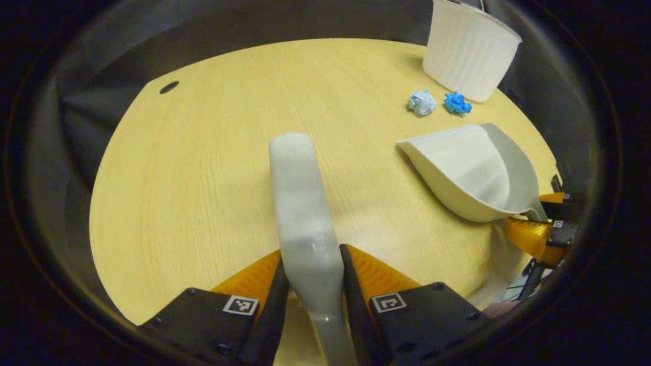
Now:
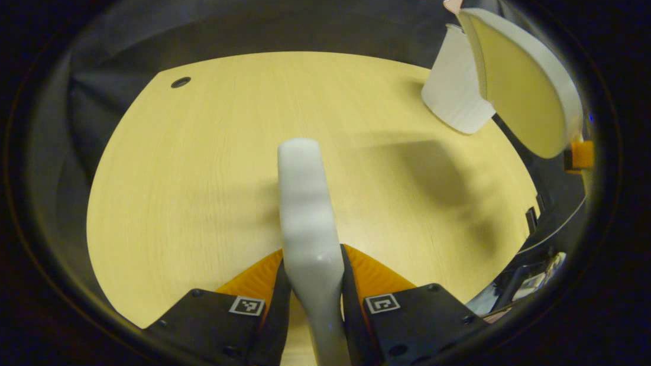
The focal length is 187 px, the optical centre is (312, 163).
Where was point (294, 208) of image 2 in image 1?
moved
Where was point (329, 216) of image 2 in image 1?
moved
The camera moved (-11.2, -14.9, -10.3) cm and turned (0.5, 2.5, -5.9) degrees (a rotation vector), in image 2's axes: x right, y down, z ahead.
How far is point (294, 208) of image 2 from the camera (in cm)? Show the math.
In image 1: it moved, so can't triangulate
Estimated depth ≈ 12.3 cm
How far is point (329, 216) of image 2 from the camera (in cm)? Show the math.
In image 1: it moved, so can't triangulate
Estimated depth ≈ 12.3 cm
